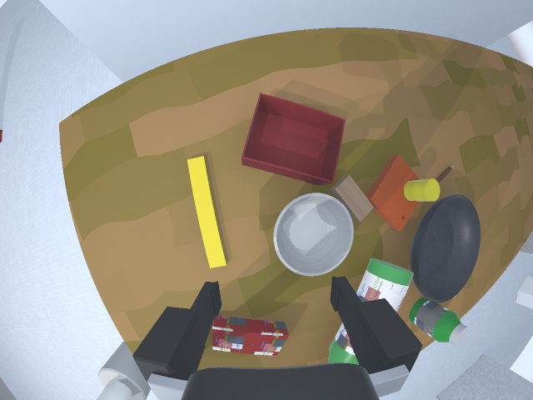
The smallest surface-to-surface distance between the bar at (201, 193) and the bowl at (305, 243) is 58mm.
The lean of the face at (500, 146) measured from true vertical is 90 degrees.
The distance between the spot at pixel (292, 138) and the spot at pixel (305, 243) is 120mm.
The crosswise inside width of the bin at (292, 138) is 64mm.
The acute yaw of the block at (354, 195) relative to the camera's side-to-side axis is 48 degrees.
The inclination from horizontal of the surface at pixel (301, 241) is 0 degrees.
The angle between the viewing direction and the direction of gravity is 5 degrees.
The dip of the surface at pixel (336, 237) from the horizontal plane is 52 degrees.
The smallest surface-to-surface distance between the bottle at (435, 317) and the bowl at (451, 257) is 9mm.
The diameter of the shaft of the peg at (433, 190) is 26mm.
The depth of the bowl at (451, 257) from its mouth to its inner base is 41mm.
